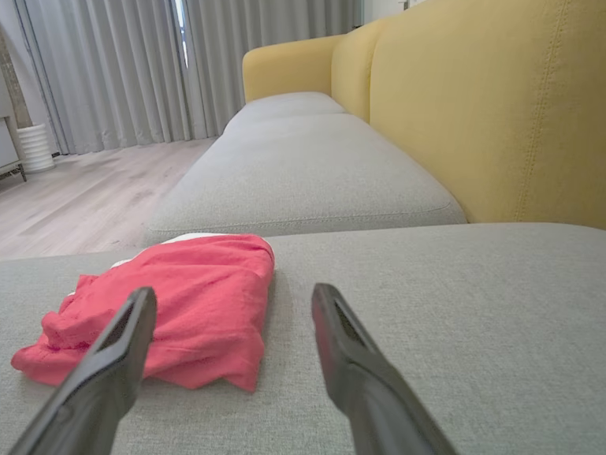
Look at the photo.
dist pixel x=160, y=159 to pixel x=329, y=47 (feet): 4.6
range to pixel x=433, y=156 (feet): 2.9
range to pixel x=160, y=159 (feet): 9.5
distance camera to pixel x=82, y=161 (feet): 10.4
pixel x=329, y=47 range from camera (feet): 8.7
camera-to-pixel x=6, y=420 distance (feet): 0.7
camera depth of pixel x=27, y=24 (feet): 10.5
pixel x=17, y=38 z distance from camera (feet): 10.4
